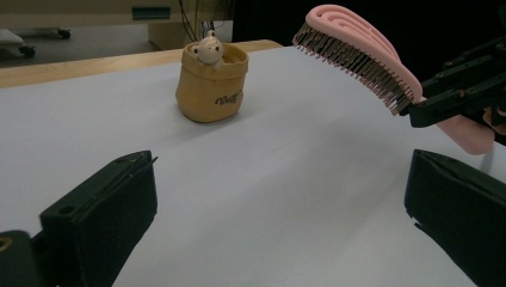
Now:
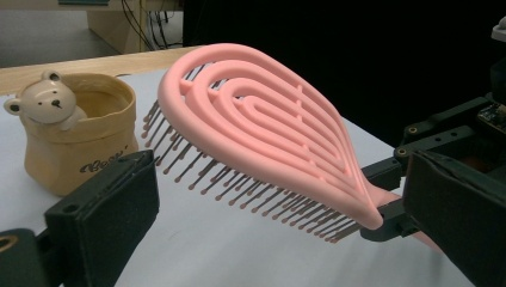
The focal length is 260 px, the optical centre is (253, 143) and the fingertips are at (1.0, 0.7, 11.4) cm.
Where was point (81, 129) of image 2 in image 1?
[223, 70]
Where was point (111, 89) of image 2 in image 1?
[228, 53]
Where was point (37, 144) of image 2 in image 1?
[195, 80]
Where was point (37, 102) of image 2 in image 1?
[208, 47]
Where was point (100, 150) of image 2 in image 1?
[228, 88]
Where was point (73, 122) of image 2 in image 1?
[220, 64]
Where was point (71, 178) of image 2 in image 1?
[209, 107]
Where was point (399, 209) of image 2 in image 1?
[438, 97]
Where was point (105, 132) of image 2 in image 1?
[233, 75]
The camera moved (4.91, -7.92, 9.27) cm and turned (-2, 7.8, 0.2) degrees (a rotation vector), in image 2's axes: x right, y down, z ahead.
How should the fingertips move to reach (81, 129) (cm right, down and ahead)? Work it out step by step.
In image 1: (223, 70)
Lens distortion: small
With the camera's turn undone = (223, 70) rotated by (2, -7.8, -0.2) degrees = (186, 58)
Parallax in x = 186 - 81 = 105 px
Pixels from centre = 186 - 253 = -67 px
Depth = (focal length * move right - pixels from centre * move ahead) / parallax = (260 * 4.91 - (-67) * 9.27) / 105 = (1276.6 - (-621.09)) / 105 = 1897.69 / 105 = 18.1 cm
Right of the camera = (x - centre x) * depth / focal length = (81 - 253) * 18.1 / 260 = -12.0 cm
Down from the camera = (y - centre y) * depth / focal length = (129 - 143) * 18.1 / 260 = -1.0 cm
From the fingertips = (right, down, depth) - fingertips = (-12.0, -1.0, 18.1) - (1.0, 0.7, 11.4) = (-13.0, -1.7, 6.7) cm
Would the fingertips close on that exact spot? no
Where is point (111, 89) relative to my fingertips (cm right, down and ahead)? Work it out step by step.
In image 1: (228, 53)
Lens distortion: small
With the camera's turn undone = (228, 53) rotated by (2, -7.8, -0.2) degrees = (191, 41)
Parallax in x = 191 - 111 = 80 px
Pixels from centre = 191 - 253 = -62 px
Depth = (focal length * move right - pixels from centre * move ahead) / parallax = (260 * 4.91 - (-62) * 9.27) / 80 = (1276.6 - (-574.74)) / 80 = 1851.34 / 80 = 23.1 cm
Right of the camera ≈ -12.7 cm
Down from the camera ≈ -4.9 cm
From the fingertips = (right, down, depth) - fingertips = (-12.7, -4.9, 23.1) - (1.0, 0.7, 11.4) = (-13.7, -5.6, 11.7) cm
Would the fingertips close on that exact spot? no
